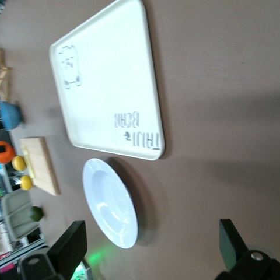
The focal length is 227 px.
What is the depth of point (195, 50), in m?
0.293
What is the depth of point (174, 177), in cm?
38.3
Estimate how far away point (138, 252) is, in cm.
54.7
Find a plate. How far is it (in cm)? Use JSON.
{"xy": [109, 203], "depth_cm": 57.0}
